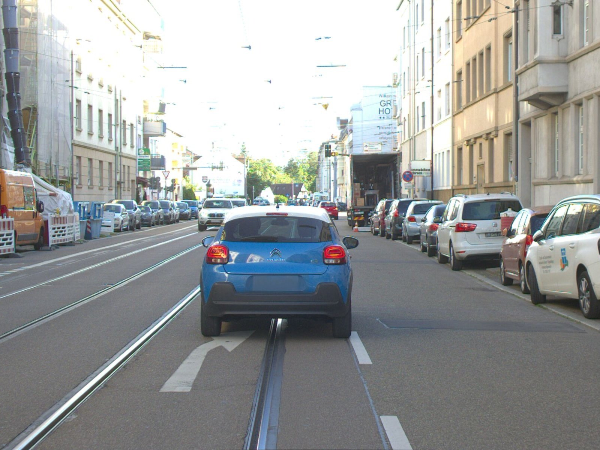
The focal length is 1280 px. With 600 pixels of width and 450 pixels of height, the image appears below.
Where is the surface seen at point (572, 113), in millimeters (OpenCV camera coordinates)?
(7690, -3141, 36243)

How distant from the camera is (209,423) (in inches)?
351

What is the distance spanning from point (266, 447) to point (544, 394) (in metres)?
3.21

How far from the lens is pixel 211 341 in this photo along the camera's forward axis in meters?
13.9

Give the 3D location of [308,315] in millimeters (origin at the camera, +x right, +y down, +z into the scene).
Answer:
(83, 951, 13549)

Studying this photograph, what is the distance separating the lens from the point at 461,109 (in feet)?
213

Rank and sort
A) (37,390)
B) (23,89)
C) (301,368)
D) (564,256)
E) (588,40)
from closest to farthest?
(37,390), (301,368), (564,256), (588,40), (23,89)

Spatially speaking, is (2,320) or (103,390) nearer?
(103,390)

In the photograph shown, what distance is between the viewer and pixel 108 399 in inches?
398

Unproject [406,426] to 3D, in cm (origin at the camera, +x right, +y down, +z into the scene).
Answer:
(74, 138, 889)

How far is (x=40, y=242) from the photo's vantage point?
3821cm

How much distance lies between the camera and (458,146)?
63.6 meters

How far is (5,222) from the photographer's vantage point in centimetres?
3390

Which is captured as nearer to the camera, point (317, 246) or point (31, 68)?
point (317, 246)

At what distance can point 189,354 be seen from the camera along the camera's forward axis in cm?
1303

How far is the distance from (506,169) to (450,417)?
3980cm

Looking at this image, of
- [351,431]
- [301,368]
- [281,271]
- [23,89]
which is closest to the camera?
[351,431]

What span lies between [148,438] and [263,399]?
6.42 ft

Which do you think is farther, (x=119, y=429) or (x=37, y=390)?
(x=37, y=390)

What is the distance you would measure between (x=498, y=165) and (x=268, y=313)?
38102mm

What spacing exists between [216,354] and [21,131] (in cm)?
3616

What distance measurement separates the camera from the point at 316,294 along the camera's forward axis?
1350cm

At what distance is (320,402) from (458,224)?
20.8 m
